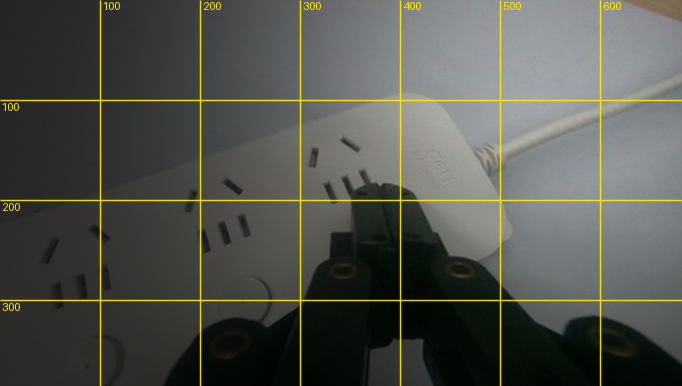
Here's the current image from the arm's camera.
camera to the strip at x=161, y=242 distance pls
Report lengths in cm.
10.6

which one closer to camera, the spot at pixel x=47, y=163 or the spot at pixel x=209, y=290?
spot at pixel x=209, y=290

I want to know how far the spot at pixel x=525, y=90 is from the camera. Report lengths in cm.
17.6

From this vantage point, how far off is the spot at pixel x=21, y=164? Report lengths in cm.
14.7

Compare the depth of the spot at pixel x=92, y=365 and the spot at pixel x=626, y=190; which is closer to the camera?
spot at pixel x=92, y=365

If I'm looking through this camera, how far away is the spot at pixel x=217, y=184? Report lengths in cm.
11.4

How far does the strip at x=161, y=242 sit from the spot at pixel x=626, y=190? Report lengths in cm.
19.1

